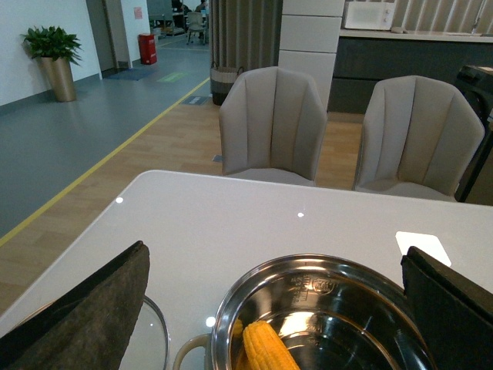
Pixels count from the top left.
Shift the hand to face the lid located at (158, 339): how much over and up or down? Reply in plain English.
In its own frame, the gripper should go toward the lid located at (158, 339) by 136 mm left and 344 mm down.
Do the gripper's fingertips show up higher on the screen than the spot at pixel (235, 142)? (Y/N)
N.
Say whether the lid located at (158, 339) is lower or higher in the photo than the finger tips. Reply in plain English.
The lid located at (158, 339) is lower in the photo.
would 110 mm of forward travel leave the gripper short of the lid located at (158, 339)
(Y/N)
Y
